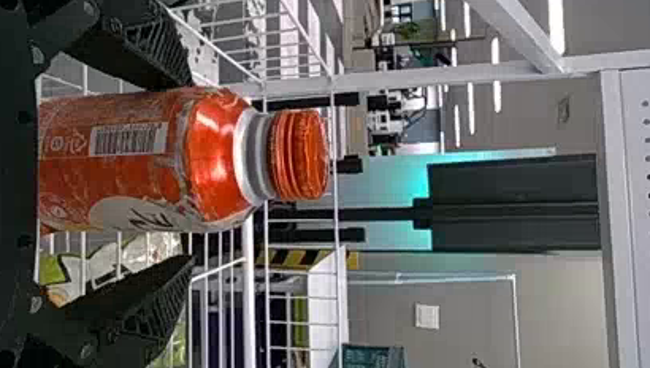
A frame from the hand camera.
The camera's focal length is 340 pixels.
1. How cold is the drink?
Can't tell from a photo
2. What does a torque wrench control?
How tightly a fastener is turned
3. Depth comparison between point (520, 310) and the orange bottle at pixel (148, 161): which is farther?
point (520, 310)
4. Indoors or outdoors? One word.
Indoors
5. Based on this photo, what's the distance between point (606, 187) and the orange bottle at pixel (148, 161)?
1.2 feet
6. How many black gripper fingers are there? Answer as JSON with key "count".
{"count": 2}
